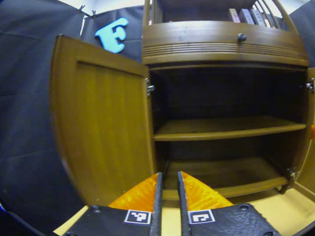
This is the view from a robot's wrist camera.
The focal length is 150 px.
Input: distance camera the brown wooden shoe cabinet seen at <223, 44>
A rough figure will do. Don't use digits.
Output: thirty centimetres
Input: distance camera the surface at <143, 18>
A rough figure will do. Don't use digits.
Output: thirty-five centimetres
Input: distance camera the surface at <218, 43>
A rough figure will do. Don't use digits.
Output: thirty centimetres
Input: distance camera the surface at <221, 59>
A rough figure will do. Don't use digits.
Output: thirty-one centimetres
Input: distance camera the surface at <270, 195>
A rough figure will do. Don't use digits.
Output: forty centimetres
